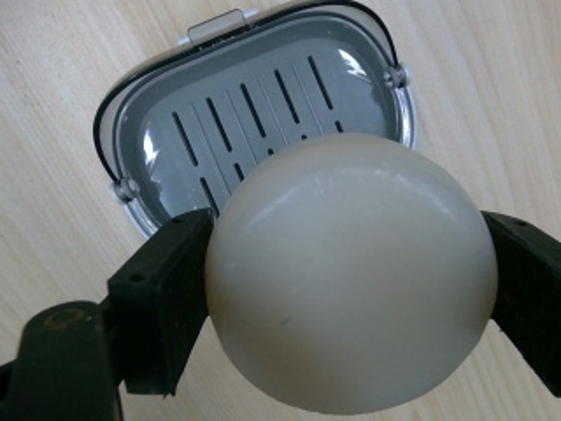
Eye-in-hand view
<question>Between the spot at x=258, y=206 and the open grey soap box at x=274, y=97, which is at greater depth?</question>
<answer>The open grey soap box at x=274, y=97 is the farther one.</answer>
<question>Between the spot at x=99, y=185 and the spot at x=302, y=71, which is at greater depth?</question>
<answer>The spot at x=99, y=185 is the farther one.</answer>
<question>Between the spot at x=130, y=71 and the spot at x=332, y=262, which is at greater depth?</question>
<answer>The spot at x=130, y=71 is the farther one.</answer>
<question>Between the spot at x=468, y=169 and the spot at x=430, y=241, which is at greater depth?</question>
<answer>The spot at x=468, y=169 is the farther one.</answer>
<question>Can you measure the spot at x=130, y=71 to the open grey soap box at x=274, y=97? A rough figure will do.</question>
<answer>Just about 0.08 m.</answer>
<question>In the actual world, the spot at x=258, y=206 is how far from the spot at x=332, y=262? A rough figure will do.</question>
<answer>Around 0.02 m, point to point.</answer>
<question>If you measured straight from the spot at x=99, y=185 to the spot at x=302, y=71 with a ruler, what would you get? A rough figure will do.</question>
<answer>It's about 0.12 m.</answer>
